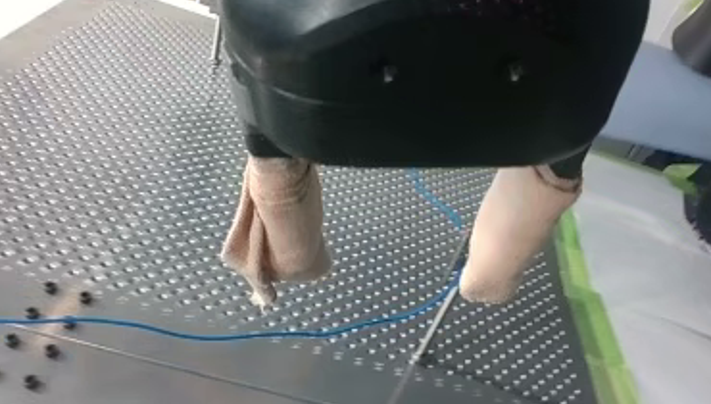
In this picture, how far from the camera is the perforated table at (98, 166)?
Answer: About 654 millimeters
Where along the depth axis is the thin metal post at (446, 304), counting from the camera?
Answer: About 516 millimeters
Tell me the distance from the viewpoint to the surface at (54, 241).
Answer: About 553 millimeters
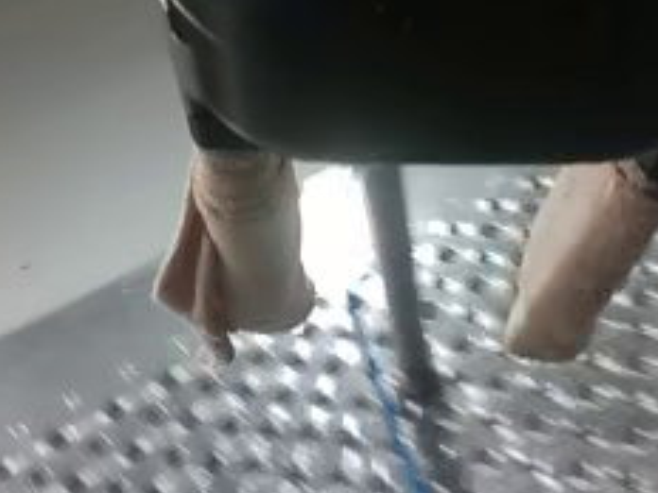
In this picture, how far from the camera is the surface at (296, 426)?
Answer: About 282 millimeters
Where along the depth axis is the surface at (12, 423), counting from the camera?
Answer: About 302 millimeters
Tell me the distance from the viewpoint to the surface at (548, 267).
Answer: About 147 millimeters
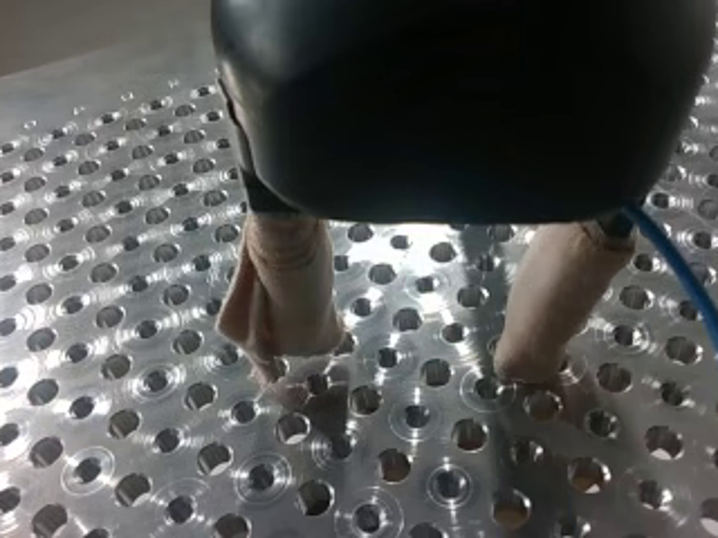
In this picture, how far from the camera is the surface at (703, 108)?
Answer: About 242 millimeters
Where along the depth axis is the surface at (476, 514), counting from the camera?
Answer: About 150 millimeters
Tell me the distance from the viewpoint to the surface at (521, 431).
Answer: About 162 millimeters
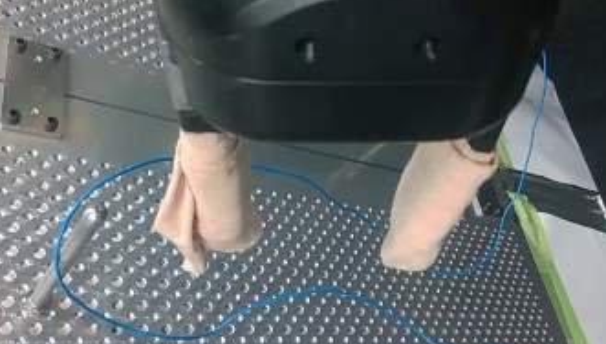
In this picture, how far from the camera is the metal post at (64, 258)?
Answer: About 345 millimeters
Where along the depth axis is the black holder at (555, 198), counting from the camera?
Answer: About 981 millimeters
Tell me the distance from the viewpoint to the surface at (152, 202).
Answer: About 514 millimeters
